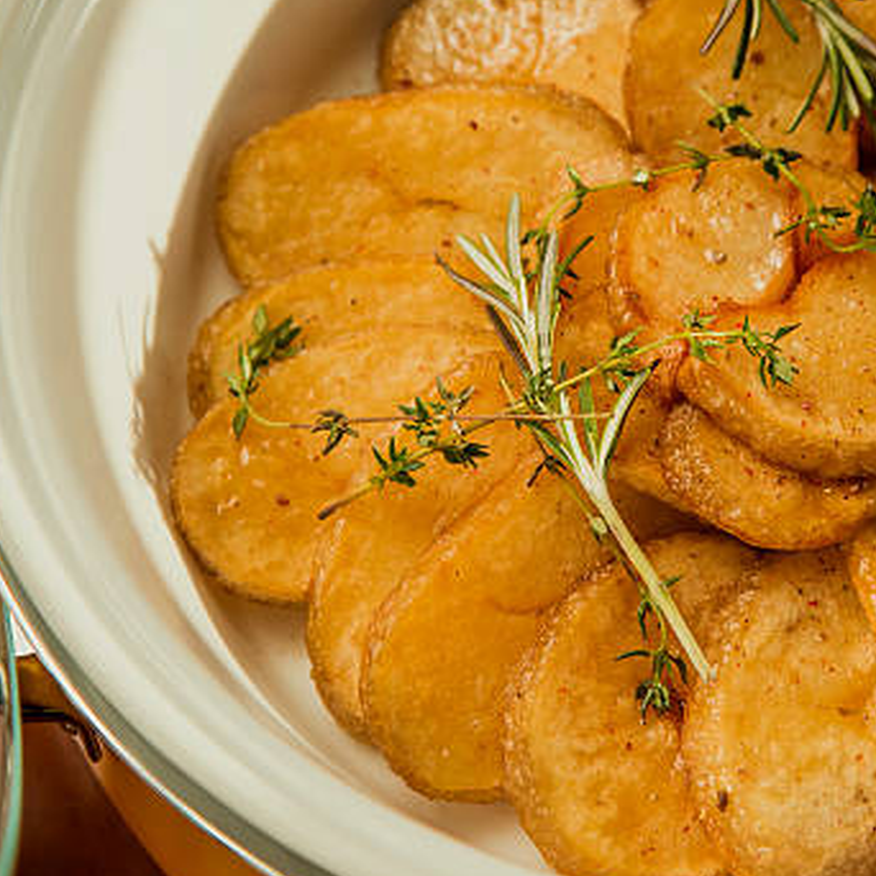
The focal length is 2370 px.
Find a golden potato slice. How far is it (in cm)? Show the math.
Location: (408, 172)
Edges: (219, 213), (618, 131)
Size in the image = sqrt((618 - 219)^2 + (213 - 131)^2) = 407 px
Physical size ≈ 7.3 cm
Distance = focal length * physical size / size in the image = 2370 * 7.3 / 407 = 42.5 cm
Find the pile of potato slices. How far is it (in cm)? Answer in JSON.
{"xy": [718, 444], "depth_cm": 38.9}
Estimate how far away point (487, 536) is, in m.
0.387
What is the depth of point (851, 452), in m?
0.386
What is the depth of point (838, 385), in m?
0.390
